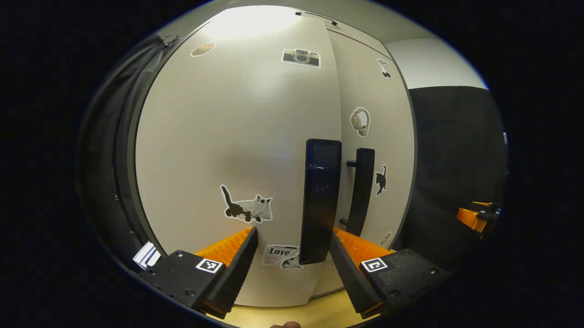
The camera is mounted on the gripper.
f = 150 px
How far off is the spot at [221, 112] from the spot at [250, 222] in cm? -> 12.9 centimeters.
Tell me the distance from the viewpoint to the spot at [218, 194]. Give it in cm. -> 12.8 centimeters.
Tell me how far into the scene the spot at [228, 124] sits, measured from the camera. Give it in cm. -> 12.2 centimeters.
Of the two, the spot at [194, 132] and the spot at [250, 222], which one is farther back? -> The spot at [250, 222].
